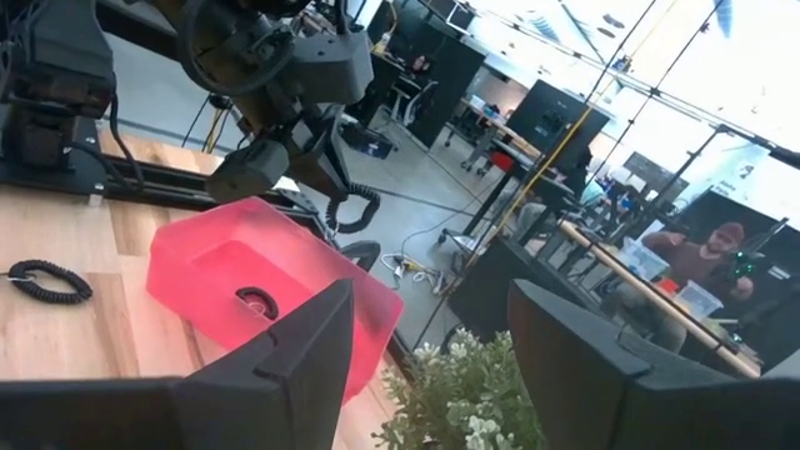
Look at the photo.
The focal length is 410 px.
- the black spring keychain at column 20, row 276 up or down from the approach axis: down
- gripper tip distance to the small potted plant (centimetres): 18.1
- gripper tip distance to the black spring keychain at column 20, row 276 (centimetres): 40.5
